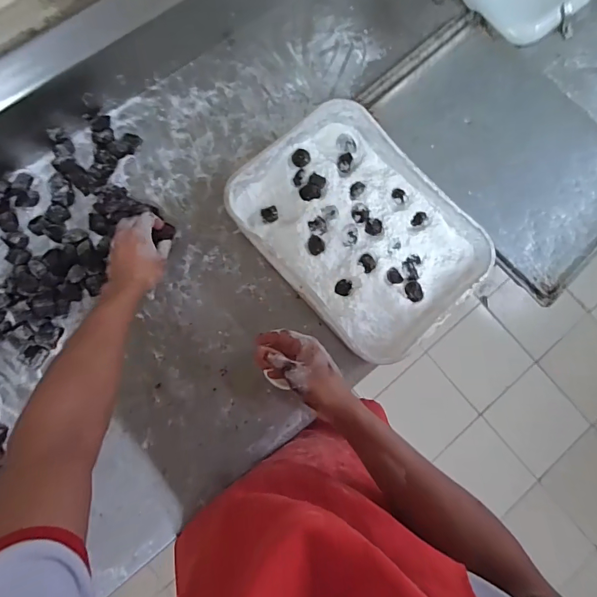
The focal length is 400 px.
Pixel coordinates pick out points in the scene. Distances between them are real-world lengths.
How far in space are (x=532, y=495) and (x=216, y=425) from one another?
1.314m

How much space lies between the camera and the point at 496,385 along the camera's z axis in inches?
58.56

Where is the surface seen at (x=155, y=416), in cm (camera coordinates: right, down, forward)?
(-22.7, 18.7, 64.3)

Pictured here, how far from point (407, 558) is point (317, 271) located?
1.419 feet

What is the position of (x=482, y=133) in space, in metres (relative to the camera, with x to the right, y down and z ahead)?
(0.343, -0.306, 0.749)

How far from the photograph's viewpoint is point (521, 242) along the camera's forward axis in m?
0.705

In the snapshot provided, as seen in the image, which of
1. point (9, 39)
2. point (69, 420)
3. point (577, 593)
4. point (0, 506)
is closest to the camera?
point (0, 506)

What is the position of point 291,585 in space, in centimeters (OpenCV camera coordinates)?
(-0.4, 17.1, 24.2)

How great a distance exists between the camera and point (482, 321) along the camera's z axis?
1.522 m

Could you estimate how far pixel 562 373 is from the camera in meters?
1.515

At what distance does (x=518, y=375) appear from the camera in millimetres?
1496

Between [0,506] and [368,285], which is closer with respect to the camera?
[0,506]

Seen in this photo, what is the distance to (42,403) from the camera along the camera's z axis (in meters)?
0.367

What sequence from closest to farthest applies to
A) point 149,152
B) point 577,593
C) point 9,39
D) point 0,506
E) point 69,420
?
point 0,506 < point 69,420 < point 9,39 < point 149,152 < point 577,593

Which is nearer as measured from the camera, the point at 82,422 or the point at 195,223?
the point at 82,422

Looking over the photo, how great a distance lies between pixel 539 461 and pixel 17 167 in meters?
1.733

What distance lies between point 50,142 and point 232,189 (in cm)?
34.3

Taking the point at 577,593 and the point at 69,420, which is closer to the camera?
the point at 69,420

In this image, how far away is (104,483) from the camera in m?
0.628

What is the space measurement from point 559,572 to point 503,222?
4.401ft

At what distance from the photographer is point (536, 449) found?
145.6cm

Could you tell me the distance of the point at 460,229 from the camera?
2.219ft

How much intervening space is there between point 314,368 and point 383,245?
0.994 feet
